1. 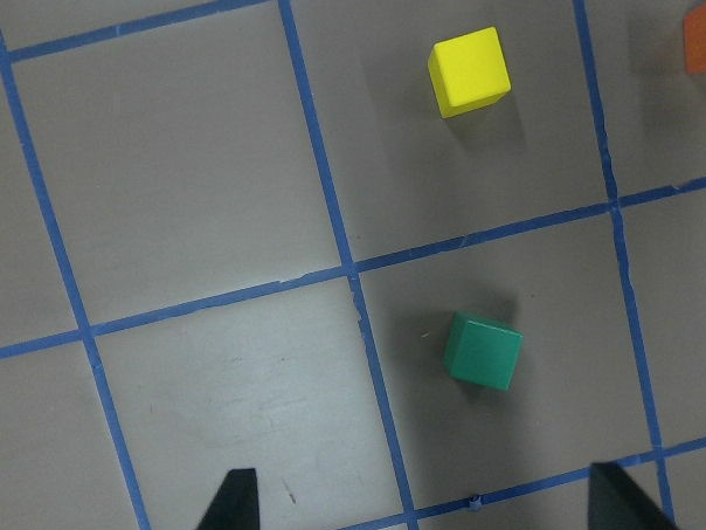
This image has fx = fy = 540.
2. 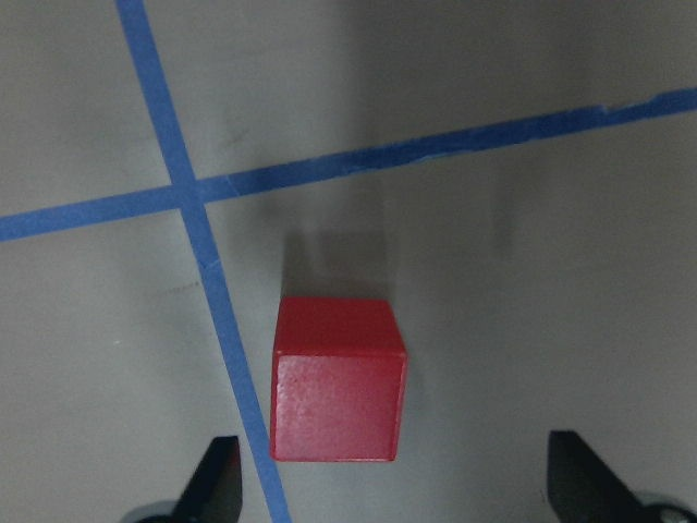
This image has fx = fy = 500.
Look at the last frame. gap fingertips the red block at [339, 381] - 3.6 centimetres
